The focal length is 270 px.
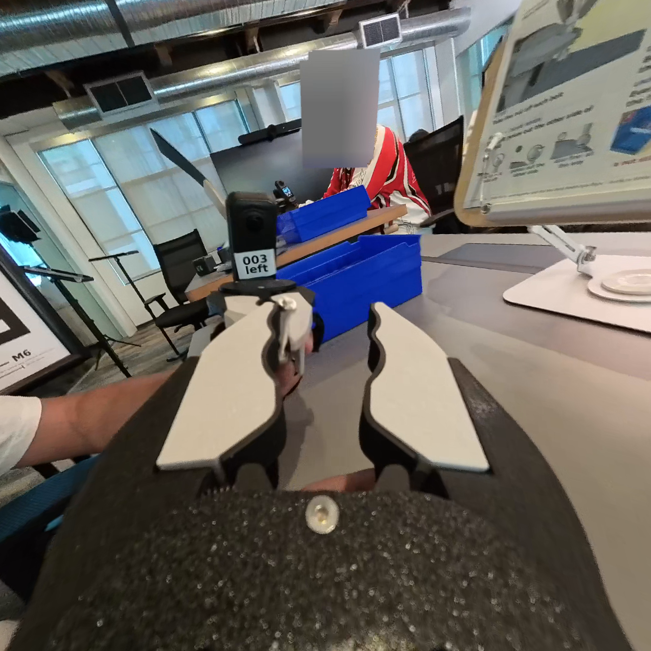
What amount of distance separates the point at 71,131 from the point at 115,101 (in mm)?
702

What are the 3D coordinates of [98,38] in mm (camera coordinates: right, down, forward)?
(-1926, -2439, 2321)

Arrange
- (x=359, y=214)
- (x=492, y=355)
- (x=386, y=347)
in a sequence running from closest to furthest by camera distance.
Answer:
(x=386, y=347) < (x=492, y=355) < (x=359, y=214)

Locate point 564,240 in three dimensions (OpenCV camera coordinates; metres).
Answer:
(0.302, -0.108, 0.345)

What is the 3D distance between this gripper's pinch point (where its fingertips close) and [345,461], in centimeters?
16.0

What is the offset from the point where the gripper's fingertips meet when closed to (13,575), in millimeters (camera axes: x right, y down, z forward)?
(-415, 342, 220)

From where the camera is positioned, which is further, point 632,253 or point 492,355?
point 632,253

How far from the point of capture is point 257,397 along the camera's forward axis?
0.077 metres

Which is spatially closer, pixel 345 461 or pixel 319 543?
pixel 319 543

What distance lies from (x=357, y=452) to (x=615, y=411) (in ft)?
0.645

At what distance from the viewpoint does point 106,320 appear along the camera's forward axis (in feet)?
13.880

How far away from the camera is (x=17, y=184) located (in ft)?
11.505

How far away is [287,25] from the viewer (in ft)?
12.552

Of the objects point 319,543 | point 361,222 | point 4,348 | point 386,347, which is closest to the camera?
point 319,543

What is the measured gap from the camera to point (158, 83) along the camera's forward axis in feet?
11.181

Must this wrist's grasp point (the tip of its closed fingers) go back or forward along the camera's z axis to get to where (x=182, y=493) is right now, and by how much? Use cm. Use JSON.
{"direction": "back", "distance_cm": 8.8}

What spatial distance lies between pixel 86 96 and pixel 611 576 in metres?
5.112

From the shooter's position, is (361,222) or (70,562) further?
(361,222)

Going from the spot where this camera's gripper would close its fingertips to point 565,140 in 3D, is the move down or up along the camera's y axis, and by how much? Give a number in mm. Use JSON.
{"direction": "up", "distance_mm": 167}

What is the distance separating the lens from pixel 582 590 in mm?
44

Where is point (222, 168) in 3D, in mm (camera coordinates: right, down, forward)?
(-1310, -2001, 3478)

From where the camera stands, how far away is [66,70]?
120.91 inches

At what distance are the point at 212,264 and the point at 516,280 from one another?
94.2cm

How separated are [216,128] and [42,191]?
2593mm

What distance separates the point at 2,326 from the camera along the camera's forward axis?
0.480 meters

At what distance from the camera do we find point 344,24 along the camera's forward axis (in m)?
3.995

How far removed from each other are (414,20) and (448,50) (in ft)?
3.533
